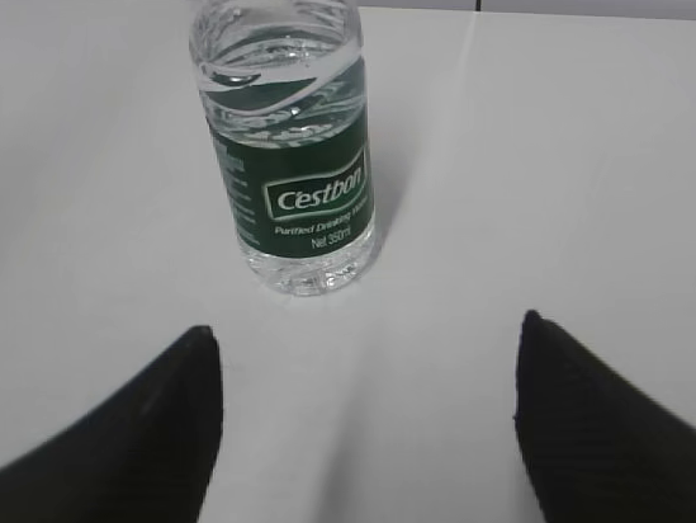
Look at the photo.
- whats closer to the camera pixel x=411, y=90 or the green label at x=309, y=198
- the green label at x=309, y=198
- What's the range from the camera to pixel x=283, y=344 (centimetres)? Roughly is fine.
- 25 cm
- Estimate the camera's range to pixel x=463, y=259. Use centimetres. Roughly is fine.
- 28 cm
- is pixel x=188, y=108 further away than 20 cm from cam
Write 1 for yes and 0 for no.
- 1
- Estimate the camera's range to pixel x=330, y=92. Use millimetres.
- 209 mm
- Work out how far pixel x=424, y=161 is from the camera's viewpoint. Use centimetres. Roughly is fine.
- 33 cm
